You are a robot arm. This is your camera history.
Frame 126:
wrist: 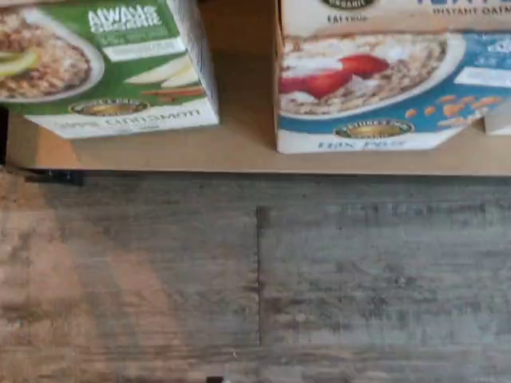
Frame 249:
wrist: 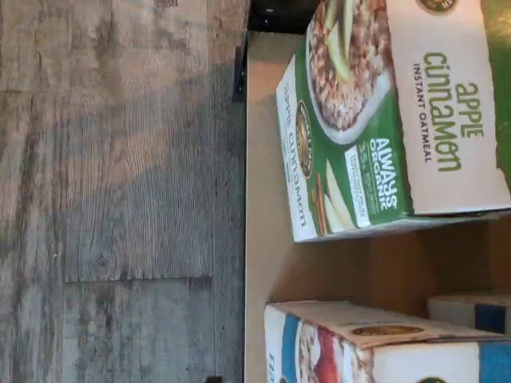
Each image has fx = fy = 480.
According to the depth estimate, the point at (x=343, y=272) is 38.1 centimetres from the camera.
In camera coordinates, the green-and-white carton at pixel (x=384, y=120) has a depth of 19.1 centimetres.
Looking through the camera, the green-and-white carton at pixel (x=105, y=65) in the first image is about 24.4 centimetres away.
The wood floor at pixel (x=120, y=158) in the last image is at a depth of 45.5 centimetres.
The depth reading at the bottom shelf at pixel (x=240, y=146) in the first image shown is 39.2 centimetres.
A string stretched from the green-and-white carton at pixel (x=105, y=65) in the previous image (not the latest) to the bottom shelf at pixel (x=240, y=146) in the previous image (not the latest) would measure 16.3 centimetres.
